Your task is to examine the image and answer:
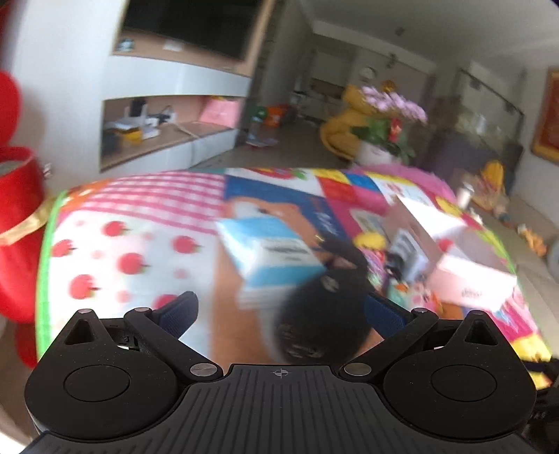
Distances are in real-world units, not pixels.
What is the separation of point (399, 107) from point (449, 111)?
170.6 centimetres

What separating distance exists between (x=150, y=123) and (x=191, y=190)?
1496mm

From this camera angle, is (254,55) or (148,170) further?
(254,55)

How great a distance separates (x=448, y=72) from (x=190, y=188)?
5156mm

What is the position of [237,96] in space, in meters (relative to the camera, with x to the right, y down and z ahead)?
(-0.385, -1.207, 2.120)

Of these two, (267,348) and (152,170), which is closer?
(267,348)

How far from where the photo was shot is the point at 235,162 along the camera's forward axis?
6.965ft

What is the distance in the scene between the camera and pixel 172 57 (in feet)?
4.112

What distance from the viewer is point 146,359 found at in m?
0.059

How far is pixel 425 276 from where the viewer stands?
295mm

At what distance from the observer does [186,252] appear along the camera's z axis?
0.861 ft

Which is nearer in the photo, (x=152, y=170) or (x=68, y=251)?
(x=68, y=251)

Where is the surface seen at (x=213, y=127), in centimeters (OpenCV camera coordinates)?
(-56.0, -85.9, 202.8)

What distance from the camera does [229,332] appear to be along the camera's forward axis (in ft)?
0.647

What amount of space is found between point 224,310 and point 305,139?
3871 millimetres

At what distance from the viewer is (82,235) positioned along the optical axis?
8.73 inches

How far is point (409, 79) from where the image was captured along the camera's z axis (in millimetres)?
4316

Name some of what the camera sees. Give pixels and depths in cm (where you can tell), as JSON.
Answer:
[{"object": "pink box", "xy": [465, 265], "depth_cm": 27.0}, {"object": "black plush toy", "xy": [325, 307]}, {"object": "blue-and-white packet", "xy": [273, 255], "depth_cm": 22.8}]
